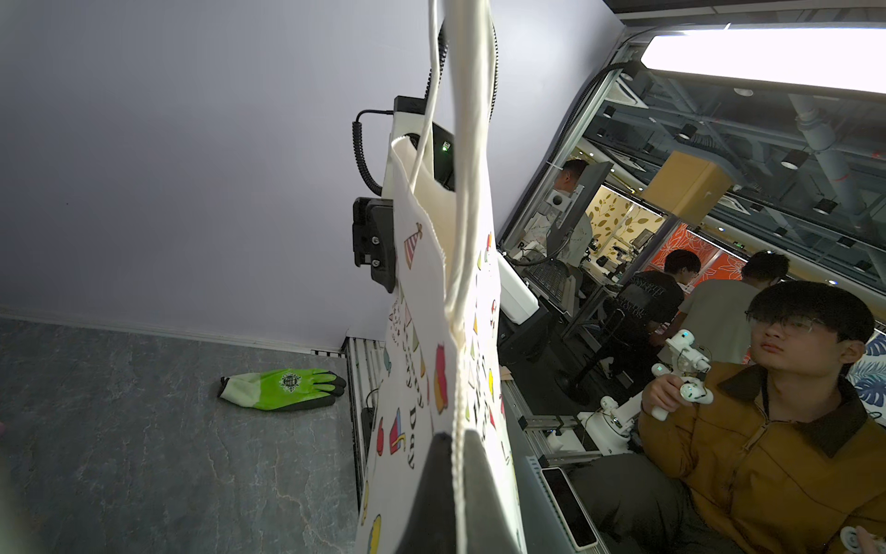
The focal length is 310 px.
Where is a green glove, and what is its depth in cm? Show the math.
Pixel: (284, 389)
Endpoints: (281, 369), (281, 409)
Span in pixels = 409 - 369 = 40 px
Actual span ~ 7.9 cm
Depth = focal length * actual span / span in pixels = 310 * 7.9 / 40 = 61.2 cm
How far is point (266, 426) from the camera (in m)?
0.588
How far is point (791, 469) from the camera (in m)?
0.711
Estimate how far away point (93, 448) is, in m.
0.450
